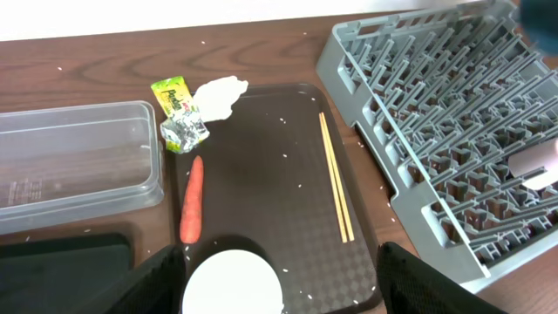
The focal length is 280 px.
**If you read the photo like a line of English text, does the carrot come after or before the middle?**
before

**In a top-to-bottom list of what's in the photo, would the white tissue be placed after the carrot?**
no

